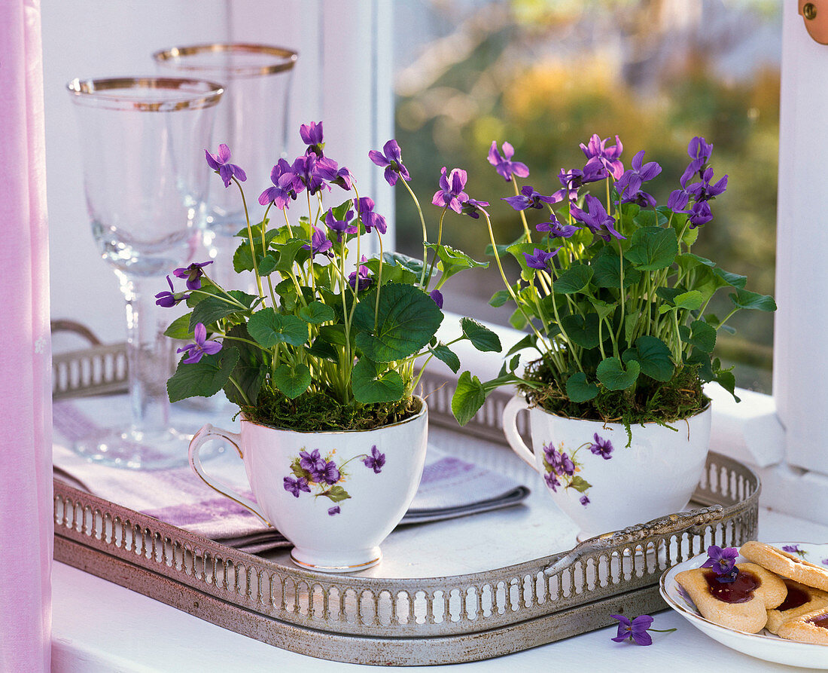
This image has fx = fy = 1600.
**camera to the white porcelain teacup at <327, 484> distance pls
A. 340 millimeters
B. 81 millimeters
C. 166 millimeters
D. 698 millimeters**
D

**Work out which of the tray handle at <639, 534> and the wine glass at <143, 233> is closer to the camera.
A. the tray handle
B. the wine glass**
A

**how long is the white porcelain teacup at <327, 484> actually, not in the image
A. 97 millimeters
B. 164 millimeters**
A

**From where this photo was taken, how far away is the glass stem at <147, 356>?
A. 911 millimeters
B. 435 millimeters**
A

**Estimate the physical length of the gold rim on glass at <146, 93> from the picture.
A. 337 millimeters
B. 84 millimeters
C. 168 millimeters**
B

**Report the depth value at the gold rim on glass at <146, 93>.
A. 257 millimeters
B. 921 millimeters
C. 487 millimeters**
B

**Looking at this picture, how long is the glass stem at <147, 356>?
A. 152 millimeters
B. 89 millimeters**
B

